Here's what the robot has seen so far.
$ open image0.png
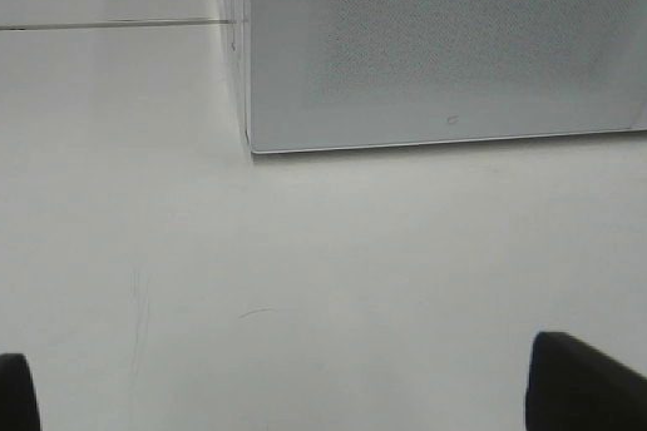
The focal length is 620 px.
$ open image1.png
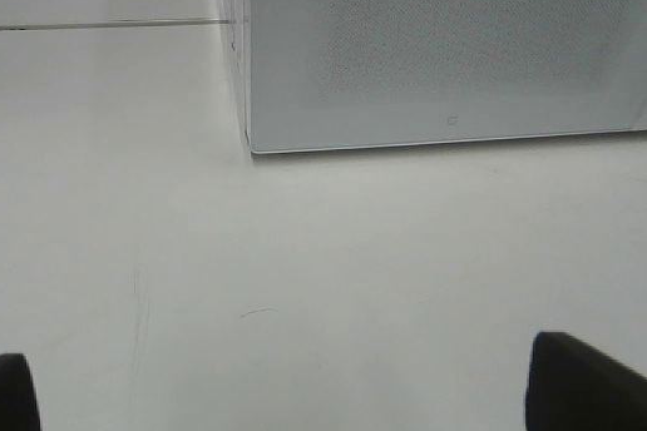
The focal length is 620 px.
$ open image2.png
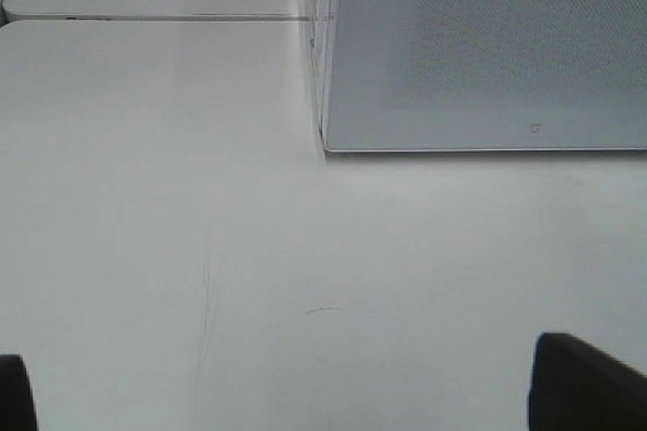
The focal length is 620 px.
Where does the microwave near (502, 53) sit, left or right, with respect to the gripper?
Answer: right
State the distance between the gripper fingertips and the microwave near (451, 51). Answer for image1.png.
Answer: about 0.429m
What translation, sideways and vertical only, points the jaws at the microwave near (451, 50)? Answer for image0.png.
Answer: right by 0.136m, up by 0.035m
